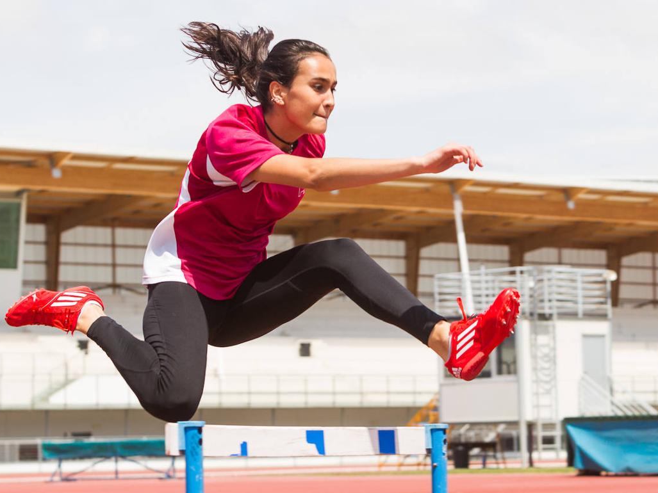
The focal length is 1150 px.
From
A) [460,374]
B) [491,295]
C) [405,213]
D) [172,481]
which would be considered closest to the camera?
[460,374]

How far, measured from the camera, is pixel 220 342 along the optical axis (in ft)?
16.0

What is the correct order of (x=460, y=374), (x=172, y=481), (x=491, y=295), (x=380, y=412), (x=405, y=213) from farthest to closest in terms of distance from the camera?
(x=405, y=213)
(x=380, y=412)
(x=491, y=295)
(x=172, y=481)
(x=460, y=374)

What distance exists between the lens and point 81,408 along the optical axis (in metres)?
29.7

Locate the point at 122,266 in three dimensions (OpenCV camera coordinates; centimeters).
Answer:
(-753, 73, 4178)

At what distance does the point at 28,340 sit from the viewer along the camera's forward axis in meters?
32.9

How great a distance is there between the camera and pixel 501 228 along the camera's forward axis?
148 ft

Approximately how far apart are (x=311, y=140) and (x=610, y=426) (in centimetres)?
1541

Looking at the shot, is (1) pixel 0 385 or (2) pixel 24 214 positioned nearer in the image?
(1) pixel 0 385

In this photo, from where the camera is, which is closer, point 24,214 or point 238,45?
point 238,45

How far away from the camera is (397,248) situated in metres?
45.8

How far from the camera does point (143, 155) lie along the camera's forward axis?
3012cm

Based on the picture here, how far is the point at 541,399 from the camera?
26423 millimetres

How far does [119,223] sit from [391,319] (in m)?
38.3

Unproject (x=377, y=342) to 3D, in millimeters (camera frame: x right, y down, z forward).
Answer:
(1596, 3139, 37657)

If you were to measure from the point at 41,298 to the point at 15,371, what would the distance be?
86.5 feet

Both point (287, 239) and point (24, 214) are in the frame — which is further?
point (287, 239)

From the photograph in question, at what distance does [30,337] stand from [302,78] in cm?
3007

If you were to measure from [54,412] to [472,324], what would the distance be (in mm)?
28065

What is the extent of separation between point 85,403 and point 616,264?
1067 inches

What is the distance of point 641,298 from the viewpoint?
48.8m

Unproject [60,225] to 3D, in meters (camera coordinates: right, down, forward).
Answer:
(-9.38, -0.75, 40.15)

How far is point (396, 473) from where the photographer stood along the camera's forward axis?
2230 cm
